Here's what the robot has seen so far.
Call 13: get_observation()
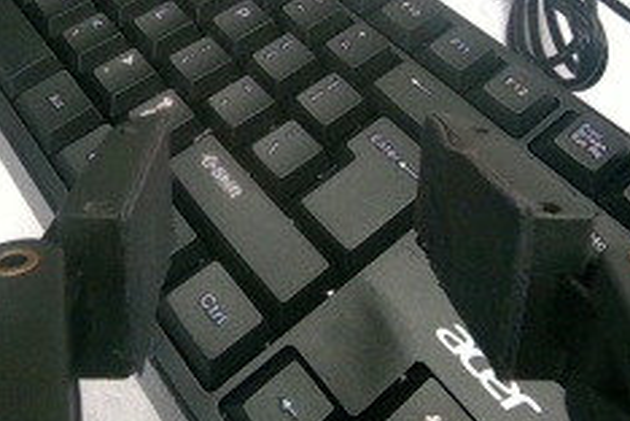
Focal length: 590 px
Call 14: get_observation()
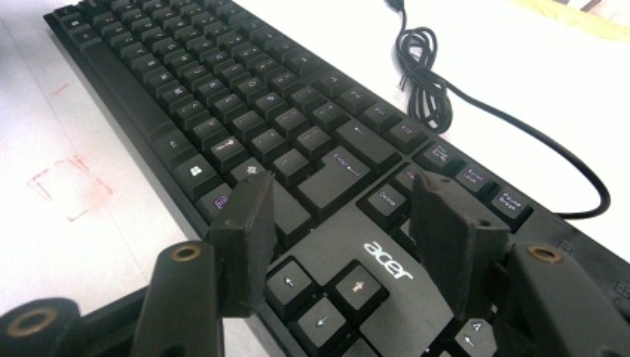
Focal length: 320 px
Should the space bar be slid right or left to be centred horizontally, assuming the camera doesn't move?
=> Right
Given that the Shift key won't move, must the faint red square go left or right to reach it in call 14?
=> Right
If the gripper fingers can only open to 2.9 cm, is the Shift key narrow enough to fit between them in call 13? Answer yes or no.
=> Yes
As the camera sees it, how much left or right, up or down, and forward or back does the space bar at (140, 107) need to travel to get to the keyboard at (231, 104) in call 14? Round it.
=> 5 cm right, 0 cm up, 0 cm back
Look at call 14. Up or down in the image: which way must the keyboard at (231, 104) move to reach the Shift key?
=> Down
